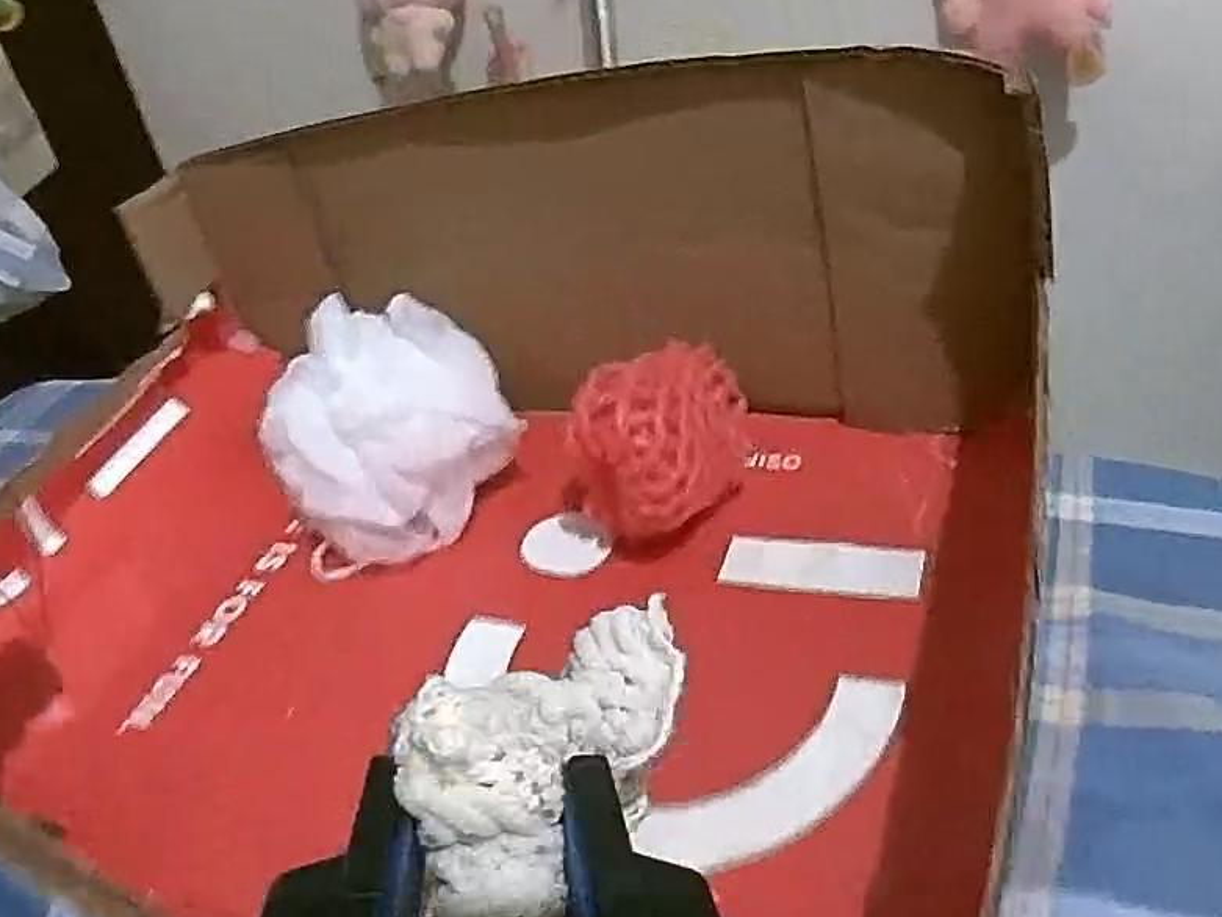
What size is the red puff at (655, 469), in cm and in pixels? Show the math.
Real size ≈ 6.2 cm
Edges: (655, 349), (655, 546)
Size in pixels = 546 − 349 = 197 px
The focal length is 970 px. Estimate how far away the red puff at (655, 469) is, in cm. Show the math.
Distance = focal length × real size / size in pixels = 970 × 6.2 / 197 = 30.5 cm
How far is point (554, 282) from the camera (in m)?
0.359
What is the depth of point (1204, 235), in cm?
85.7
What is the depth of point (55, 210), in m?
1.439
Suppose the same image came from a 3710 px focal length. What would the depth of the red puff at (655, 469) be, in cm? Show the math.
Distance = focal length × real size / size in pixels = 3710 × 6.2 / 197 = 116.8 cm
